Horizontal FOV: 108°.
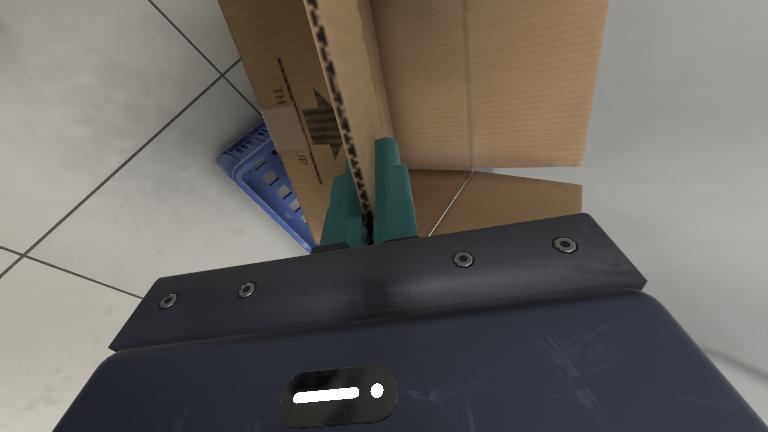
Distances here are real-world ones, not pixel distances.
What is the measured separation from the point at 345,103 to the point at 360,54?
3.08 inches

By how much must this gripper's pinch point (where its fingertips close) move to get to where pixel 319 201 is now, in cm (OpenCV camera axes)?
(-6.9, 1.5, 17.2)

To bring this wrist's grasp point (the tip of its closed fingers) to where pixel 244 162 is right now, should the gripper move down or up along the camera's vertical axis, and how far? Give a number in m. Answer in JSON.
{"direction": "up", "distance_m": 0.046}

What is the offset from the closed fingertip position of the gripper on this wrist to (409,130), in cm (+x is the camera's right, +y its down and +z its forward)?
(4.9, -11.8, 33.9)

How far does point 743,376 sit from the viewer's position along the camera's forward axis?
85.7 cm

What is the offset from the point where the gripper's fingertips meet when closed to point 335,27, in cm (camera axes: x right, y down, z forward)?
(-0.9, -2.4, -6.7)

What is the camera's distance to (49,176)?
1.322 feet

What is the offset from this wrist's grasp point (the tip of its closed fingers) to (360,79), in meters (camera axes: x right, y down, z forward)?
(-0.006, -0.029, -0.026)

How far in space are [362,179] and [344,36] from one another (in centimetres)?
5.2

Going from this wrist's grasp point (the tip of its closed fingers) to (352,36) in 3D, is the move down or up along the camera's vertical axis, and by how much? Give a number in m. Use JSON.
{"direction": "up", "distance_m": 0.045}

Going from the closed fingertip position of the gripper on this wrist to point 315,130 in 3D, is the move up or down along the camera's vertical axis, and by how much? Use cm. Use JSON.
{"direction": "up", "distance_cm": 5.0}

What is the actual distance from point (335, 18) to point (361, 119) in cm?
3.2

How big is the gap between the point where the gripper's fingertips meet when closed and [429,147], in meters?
0.358

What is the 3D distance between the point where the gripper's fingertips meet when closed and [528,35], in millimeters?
330

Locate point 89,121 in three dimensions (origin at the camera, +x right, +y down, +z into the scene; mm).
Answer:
(-433, -139, 411)

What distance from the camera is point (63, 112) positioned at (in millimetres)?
393

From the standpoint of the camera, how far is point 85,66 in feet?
1.289

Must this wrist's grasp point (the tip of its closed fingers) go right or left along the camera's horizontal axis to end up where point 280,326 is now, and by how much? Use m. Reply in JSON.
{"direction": "left", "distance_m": 0.016}

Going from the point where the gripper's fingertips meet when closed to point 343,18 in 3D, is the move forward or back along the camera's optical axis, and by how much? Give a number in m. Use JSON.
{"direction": "back", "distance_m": 0.047}

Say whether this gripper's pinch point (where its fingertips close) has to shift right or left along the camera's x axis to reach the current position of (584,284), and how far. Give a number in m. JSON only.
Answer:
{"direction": "right", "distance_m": 0.041}
